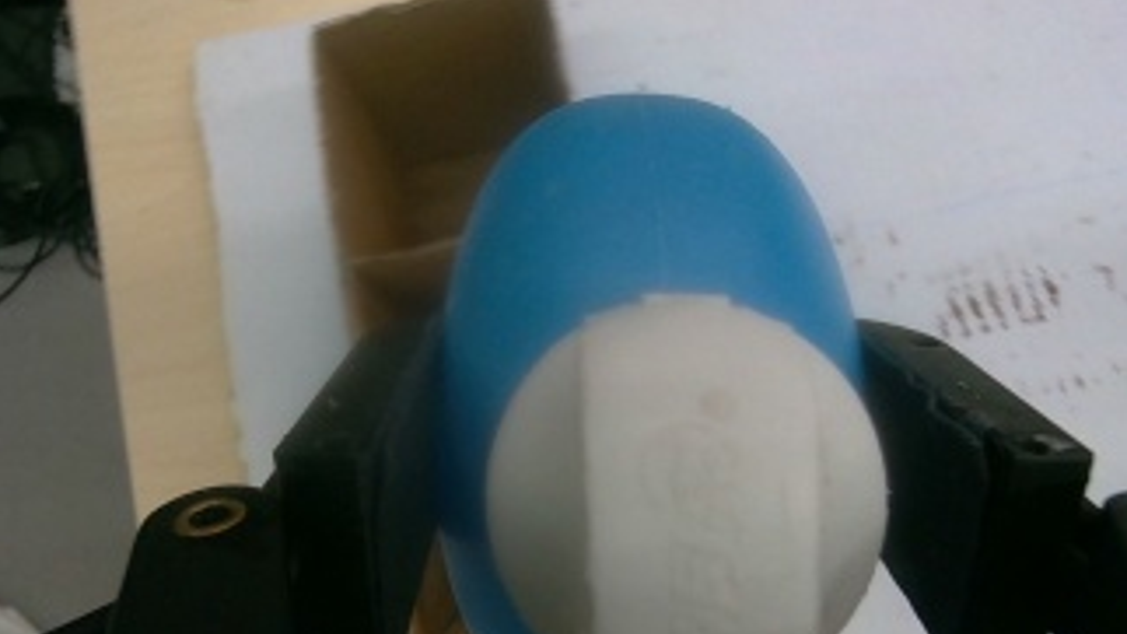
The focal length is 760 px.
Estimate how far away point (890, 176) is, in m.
0.45
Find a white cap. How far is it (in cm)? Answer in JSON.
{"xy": [687, 471], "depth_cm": 5.7}
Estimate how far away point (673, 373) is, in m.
0.06
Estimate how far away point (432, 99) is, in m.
0.38
